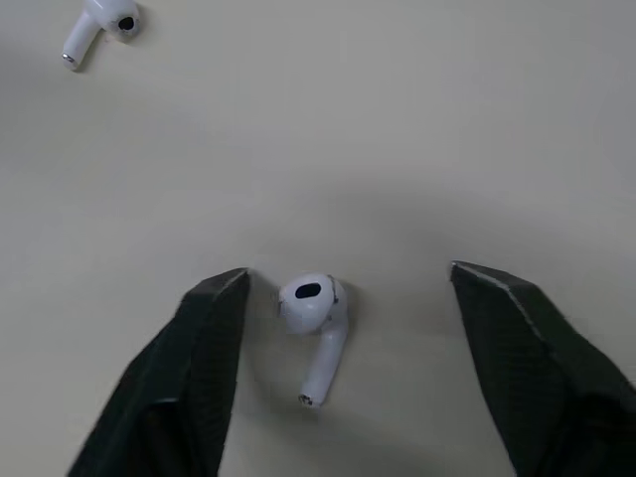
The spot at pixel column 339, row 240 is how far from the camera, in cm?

10.3 centimetres

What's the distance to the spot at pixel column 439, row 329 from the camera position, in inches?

3.8 inches

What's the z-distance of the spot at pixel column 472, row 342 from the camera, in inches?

3.4 inches

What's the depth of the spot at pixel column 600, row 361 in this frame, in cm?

6.2 centimetres

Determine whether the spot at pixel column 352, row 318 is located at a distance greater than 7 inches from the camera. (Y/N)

N

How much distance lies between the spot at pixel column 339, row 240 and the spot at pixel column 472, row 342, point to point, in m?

0.040 metres

